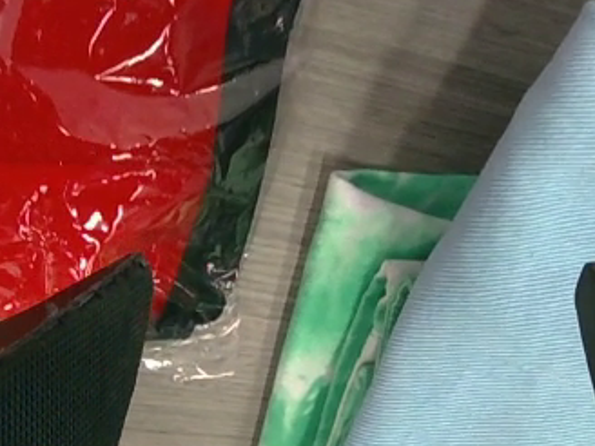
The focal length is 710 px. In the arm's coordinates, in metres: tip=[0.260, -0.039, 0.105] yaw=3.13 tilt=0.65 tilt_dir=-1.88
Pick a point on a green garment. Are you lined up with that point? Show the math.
Green garment: at (381, 220)
Going straight down, the gripper lands at: (311, 167)
Gap right in the picture ≈ 0.020 m
Gap up in the picture ≈ -0.015 m
Picture right, in the arm's axes = (cos(yaw), sin(yaw)) = (cos(3.13), sin(3.13)) = (-1.000, 0.012)
Picture up, in the arm's axes = (-sin(yaw), cos(yaw)) = (-0.012, -1.000)
Move = gap right × picture right + gap up × picture up = 0.020 × (-1.000, 0.012) + (-0.015) × (-0.012, -1.000) = (-0.020, 0.015) m
Goal = tip + move = (0.260, -0.039) + (-0.020, 0.015) = (0.240, -0.024) m
Length of the move = √((-0.020)² + 0.015²) = 0.025 m
Lined up (within 0.02 m)? 0.025 ≥ 0.02, so no
